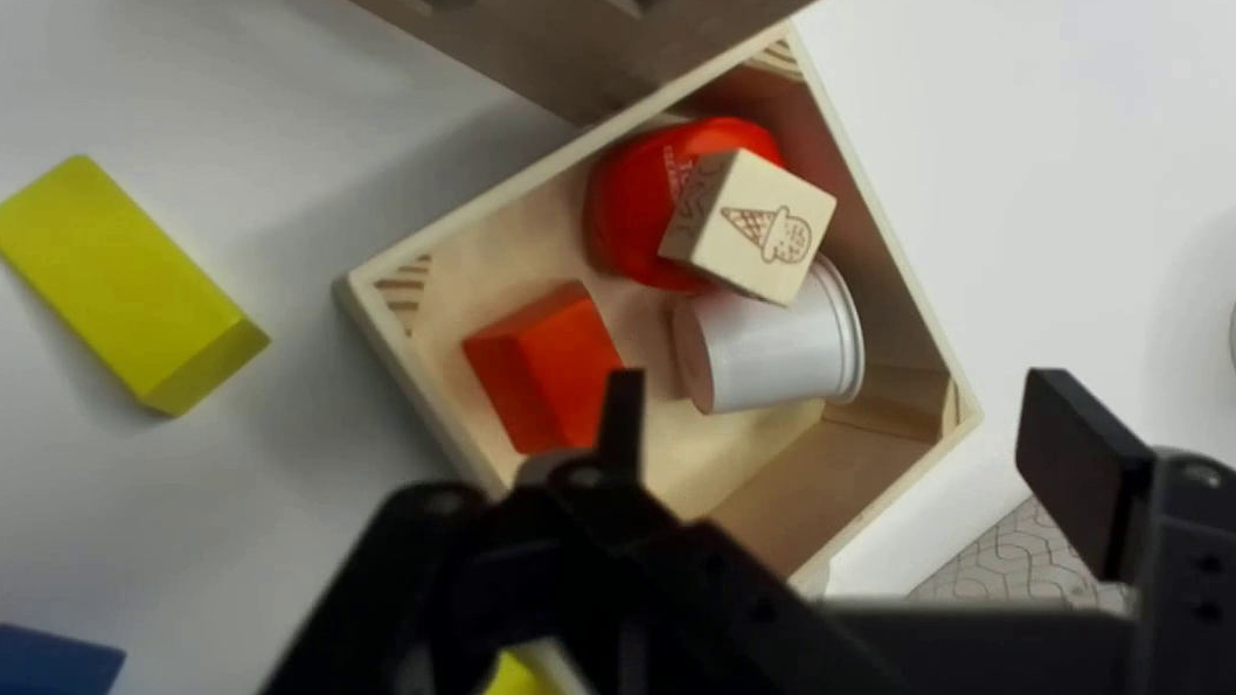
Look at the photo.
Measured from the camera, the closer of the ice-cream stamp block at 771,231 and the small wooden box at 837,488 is the ice-cream stamp block.
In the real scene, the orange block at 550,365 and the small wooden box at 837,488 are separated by 0.101 metres, point to point.
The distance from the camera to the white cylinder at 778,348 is 0.250 metres.
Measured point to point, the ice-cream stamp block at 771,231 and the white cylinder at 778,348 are 0.040 metres apart.
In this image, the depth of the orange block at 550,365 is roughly 0.230 metres.
